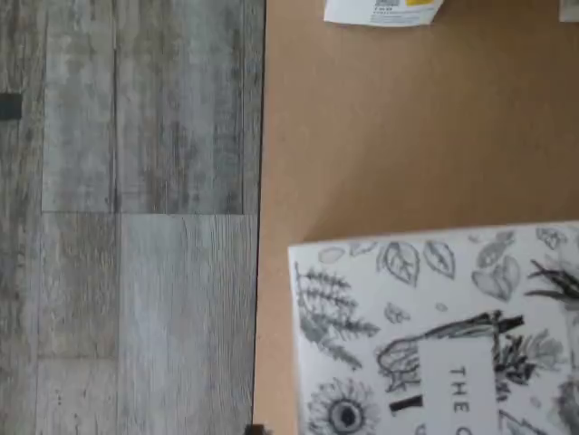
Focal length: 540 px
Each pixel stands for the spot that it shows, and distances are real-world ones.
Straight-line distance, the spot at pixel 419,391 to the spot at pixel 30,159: 34.2 centimetres.
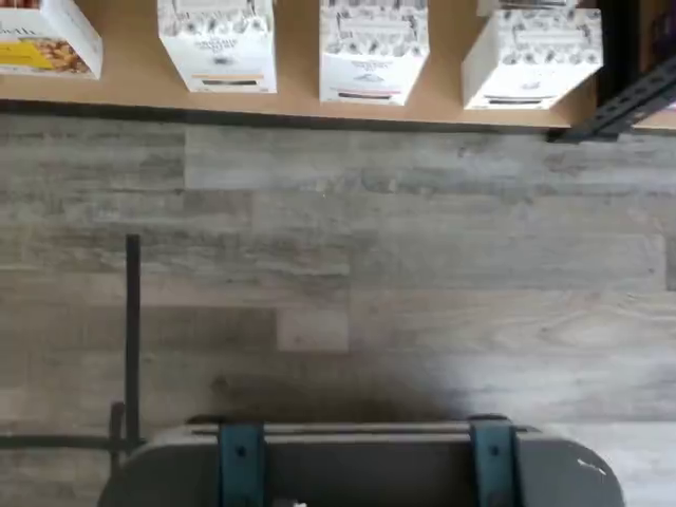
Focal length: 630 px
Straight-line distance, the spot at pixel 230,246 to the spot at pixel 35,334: 30.3 centimetres.
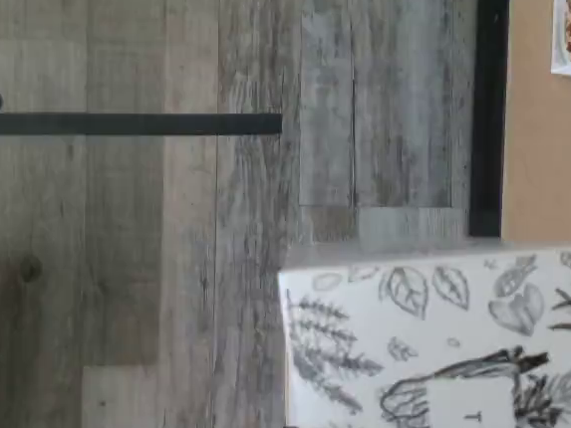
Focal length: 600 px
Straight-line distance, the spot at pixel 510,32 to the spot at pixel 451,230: 17.0 centimetres.
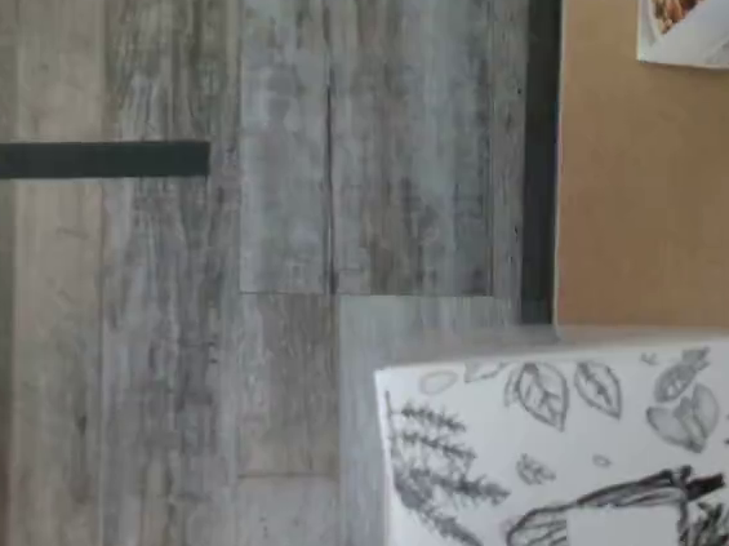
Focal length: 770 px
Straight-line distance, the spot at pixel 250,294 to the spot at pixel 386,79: 13.5 centimetres.
